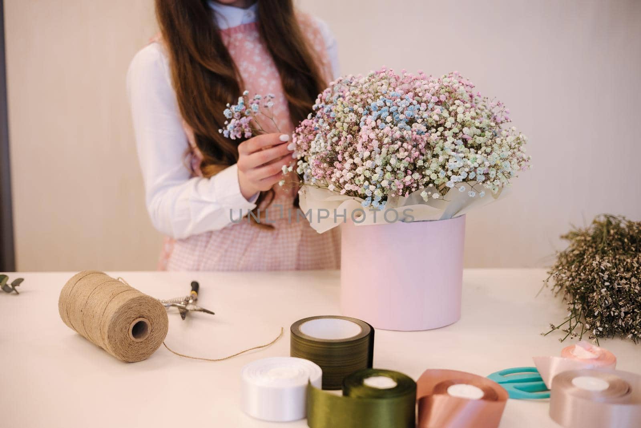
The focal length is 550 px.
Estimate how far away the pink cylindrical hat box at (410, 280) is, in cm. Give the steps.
Edge pixels: (340, 273), (463, 273)
Physical span across the line of sight ≈ 21.7 cm
Span in pixels = 463 − 340 = 123 px
Depth = focal length × physical span / span in pixels = 550 × 21.7 / 123 = 97.0 cm
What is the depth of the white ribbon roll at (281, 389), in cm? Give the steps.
Edge pixels: (241, 387), (321, 387)
Physical span across the line of sight ≈ 10.3 cm
Span in pixels = 321 − 241 = 80 px
Depth = focal length × physical span / span in pixels = 550 × 10.3 / 80 = 70.8 cm
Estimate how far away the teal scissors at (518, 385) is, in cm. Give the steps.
Edge pixels: (487, 377), (542, 378)
Physical span across the line of sight ≈ 7.8 cm
Span in pixels = √((542 − 487)² + (378 − 377)²) = 55 px
Depth = focal length × physical span / span in pixels = 550 × 7.8 / 55 = 78.0 cm
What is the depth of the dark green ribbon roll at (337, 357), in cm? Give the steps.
Edge pixels: (290, 352), (373, 352)
Physical span across the line of sight ≈ 11.6 cm
Span in pixels = 373 − 290 = 83 px
Depth = focal length × physical span / span in pixels = 550 × 11.6 / 83 = 76.9 cm
